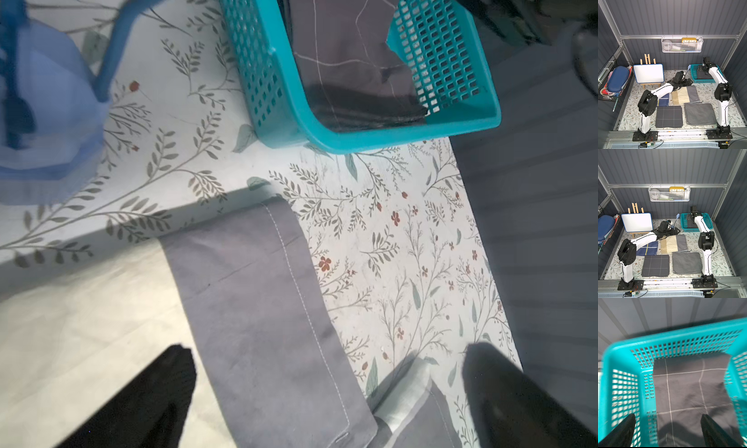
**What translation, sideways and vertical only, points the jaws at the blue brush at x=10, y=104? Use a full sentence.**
To center the blue brush at x=10, y=104 on the tool axis, the gripper moves 10.9 cm to the left and 6.4 cm up.

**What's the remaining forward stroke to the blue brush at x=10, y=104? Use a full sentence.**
Along where the gripper points, the separation between its tips and the blue brush at x=10, y=104 is 4.3 cm.

